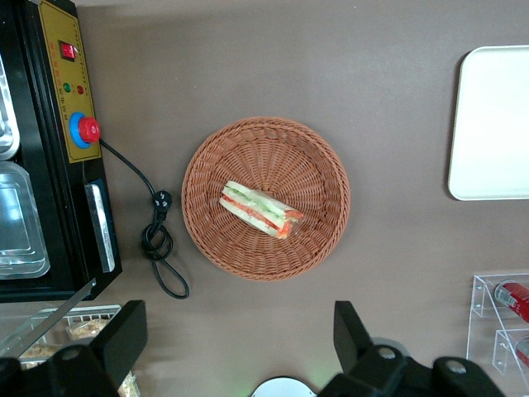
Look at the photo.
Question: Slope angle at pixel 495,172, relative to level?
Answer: 1°

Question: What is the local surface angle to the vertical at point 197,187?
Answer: 31°

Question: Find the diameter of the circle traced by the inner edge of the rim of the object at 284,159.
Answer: 27.3 centimeters

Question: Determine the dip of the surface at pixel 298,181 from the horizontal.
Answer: 2°

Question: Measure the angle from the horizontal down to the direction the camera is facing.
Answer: 77°

